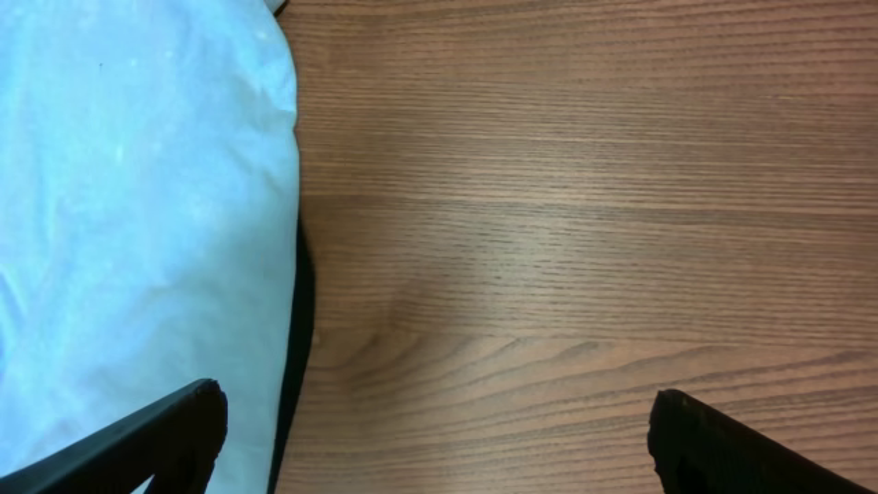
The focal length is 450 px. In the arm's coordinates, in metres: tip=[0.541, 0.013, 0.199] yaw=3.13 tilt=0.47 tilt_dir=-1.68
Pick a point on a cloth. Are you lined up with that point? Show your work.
Cloth: at (151, 158)
Spot straight below the gripper: (424, 303)
Offset right in the picture ≈ -0.163 m
Offset up in the picture ≈ 0.089 m
Picture right, in the arm's axes = (cos(yaw), sin(yaw)) = (cos(3.13), sin(3.13)) = (-1.000, 0.012)
Picture up, in the arm's axes = (-sin(yaw), cos(yaw)) = (-0.012, -1.000)
Move = offset right * picture right + offset up * picture up = -0.163 * (-1.000, 0.012) + 0.089 * (-0.012, -1.000) = (0.162, -0.091) m
Goal = tip + move = (0.541, 0.013) + (0.162, -0.091) = (0.703, -0.078) m
Length of the move = sqrt(0.162^2 + (-0.091)^2) = 0.186 m
Lined up (within 0.02 m)? 0.186 >= 0.02, so no
